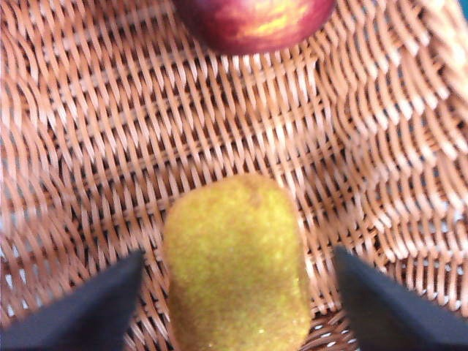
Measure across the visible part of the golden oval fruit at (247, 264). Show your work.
Physical span ~ 4.6 cm
Edges: (168, 271), (304, 259)
Apparent span = sqrt((304 - 168)**2 + (271 - 259)**2) = 137 px
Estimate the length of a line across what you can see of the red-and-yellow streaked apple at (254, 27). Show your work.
Physical span ~ 5.4 cm
Edges: (187, 27), (319, 27)
Apparent span = 319 - 187 = 132 px
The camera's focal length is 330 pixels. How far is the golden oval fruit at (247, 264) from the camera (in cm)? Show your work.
Depth = focal length * physical span / apparent span = 330 * 4.6 / 137 = 11.1 cm
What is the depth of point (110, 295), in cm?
9.6
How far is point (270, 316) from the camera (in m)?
0.109
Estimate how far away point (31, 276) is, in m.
0.141
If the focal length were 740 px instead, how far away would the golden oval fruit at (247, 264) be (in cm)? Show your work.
Depth = focal length * physical span / apparent span = 740 * 4.6 / 137 = 24.8 cm
